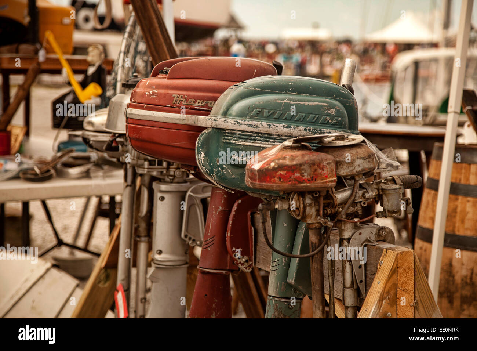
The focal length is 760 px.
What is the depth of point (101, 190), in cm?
301.5
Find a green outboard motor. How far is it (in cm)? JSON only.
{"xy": [262, 130], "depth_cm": 158.8}
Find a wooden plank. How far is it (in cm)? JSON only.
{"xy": [99, 285], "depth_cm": 235.7}
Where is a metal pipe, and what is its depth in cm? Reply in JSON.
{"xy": [126, 230], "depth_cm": 222.6}
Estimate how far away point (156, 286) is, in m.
2.092
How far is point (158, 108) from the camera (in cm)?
178.9
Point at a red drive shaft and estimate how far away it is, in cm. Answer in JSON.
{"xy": [214, 261], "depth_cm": 184.3}
